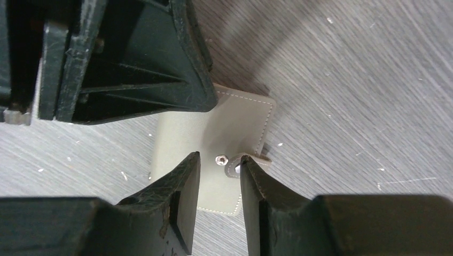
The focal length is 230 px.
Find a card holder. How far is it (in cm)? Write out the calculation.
Position in the image: (224, 133)
Edge pixels: (155, 140), (260, 155)
Apparent size = √((260 - 155)² + (155 - 140)²) = 106 px
Real size ≈ 7.7 cm
Depth = focal length · real size / apparent size = 230 · 7.7 / 106 = 16.7 cm
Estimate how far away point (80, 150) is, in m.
0.193
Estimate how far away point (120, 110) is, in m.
0.108
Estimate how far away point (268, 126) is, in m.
0.156
